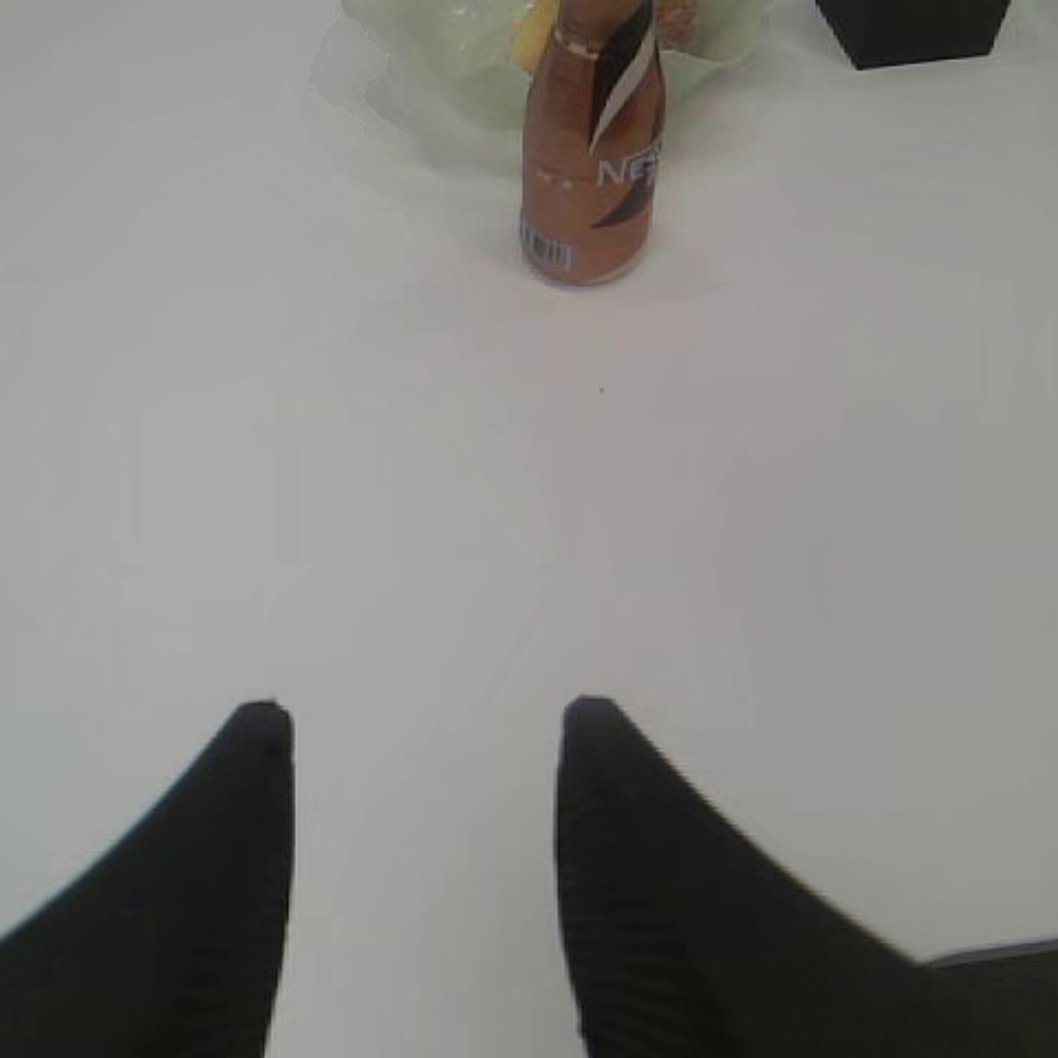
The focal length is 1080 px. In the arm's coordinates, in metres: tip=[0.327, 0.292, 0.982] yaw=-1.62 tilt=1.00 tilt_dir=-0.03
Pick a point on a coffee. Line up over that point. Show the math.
Coffee: pixel (591, 168)
Going straight down, the gripper lands: below the picture
Gap right in the picture ≈ 0.065 m
Gap up in the picture ≈ 0.317 m
Picture right, in the arm's axes = (cos(yaw), sin(yaw)) = (cos(-1.62), sin(-1.62)) = (-0.049, -0.999)
Picture up, in the arm's axes = (-sin(yaw), cos(yaw)) = (0.999, -0.049)
Move = gap right × picture right + gap up × picture up = 0.065 × (-0.049, -0.999) + 0.317 × (0.999, -0.049) = (0.313, -0.080) m
Target = tip + move = (0.327, 0.292) + (0.313, -0.080) = (0.640, 0.212) m
Length of the move = √(0.313² + (-0.080)²) = 0.323 m
Lined up already (within 0.02 m)? 0.323 ≥ 0.02, so no
